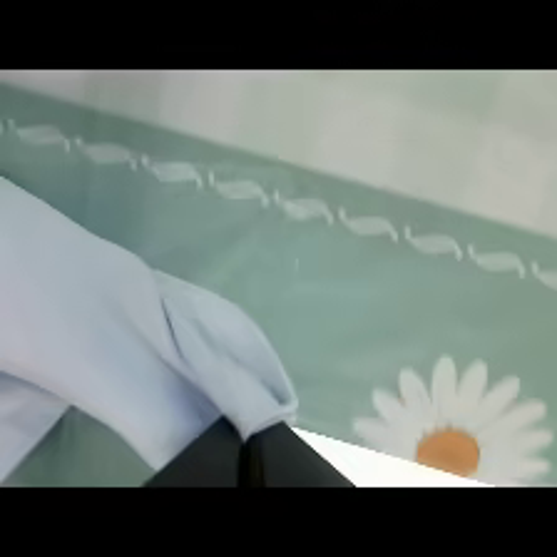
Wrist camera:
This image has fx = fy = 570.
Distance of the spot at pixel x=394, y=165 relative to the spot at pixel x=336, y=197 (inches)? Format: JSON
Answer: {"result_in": 1.3}
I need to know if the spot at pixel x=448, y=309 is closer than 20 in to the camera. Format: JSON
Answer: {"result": true}
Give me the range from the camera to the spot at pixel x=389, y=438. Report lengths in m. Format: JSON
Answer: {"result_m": 0.345}
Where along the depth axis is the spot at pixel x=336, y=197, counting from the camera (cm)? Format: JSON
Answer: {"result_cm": 29.7}
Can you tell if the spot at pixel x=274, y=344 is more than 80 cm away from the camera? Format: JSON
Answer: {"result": false}
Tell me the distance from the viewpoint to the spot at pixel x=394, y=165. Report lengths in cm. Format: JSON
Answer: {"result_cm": 29.0}
